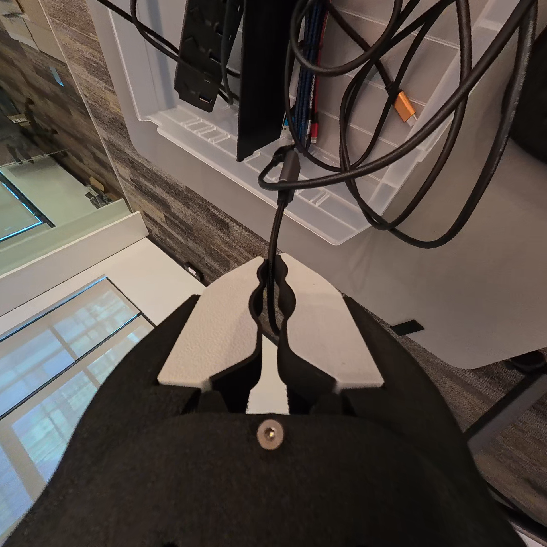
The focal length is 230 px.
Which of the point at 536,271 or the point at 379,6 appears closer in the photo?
the point at 379,6

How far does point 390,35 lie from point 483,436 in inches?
52.79

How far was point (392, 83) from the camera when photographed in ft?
0.621

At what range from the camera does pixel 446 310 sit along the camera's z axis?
0.287 meters

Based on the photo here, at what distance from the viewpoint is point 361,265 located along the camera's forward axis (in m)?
0.326

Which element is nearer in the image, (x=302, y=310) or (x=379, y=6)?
(x=302, y=310)

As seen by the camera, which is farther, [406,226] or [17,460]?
[17,460]

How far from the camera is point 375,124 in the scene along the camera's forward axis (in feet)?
0.716

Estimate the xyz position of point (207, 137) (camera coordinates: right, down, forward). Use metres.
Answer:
(-0.076, -0.156, 0.262)

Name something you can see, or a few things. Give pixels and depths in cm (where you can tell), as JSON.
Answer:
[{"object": "black divider", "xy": [260, 88], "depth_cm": 20.7}, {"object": "table", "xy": [384, 281], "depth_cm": 31.9}, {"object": "black braided USB cable", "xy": [275, 233]}, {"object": "clear plastic bin", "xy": [207, 134]}, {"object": "black USB hub", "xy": [201, 59], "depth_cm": 23.8}, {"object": "orange plug", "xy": [404, 108], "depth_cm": 19.3}]

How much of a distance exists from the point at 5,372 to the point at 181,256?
1.920 meters

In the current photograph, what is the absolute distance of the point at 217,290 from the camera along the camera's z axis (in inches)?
3.85

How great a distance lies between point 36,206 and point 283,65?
4.613 meters

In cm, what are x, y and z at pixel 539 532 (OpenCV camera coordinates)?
(40.1, 39.0, 34.6)

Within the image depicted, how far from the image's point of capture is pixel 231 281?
0.104 m

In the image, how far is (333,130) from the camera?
9.62 inches

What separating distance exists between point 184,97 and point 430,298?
38.9 centimetres

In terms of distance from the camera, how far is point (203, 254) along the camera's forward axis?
8.068ft
